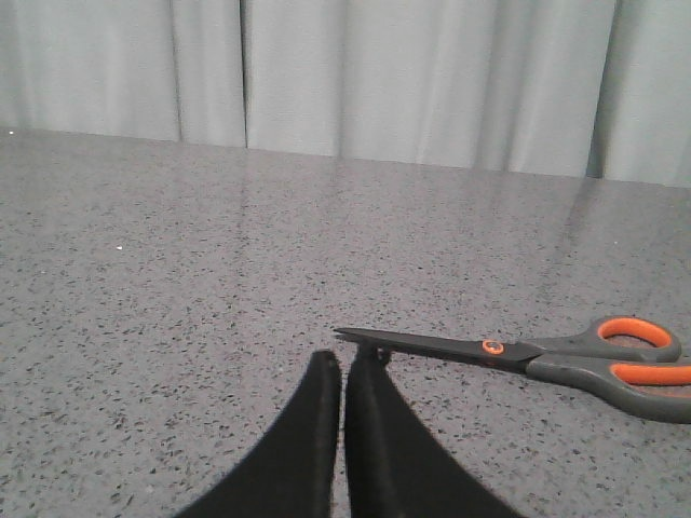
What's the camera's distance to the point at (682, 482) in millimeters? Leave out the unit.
214
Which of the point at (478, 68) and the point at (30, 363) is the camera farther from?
point at (478, 68)
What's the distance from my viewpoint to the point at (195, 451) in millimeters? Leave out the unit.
204
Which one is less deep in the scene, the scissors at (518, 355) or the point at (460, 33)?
scissors at (518, 355)
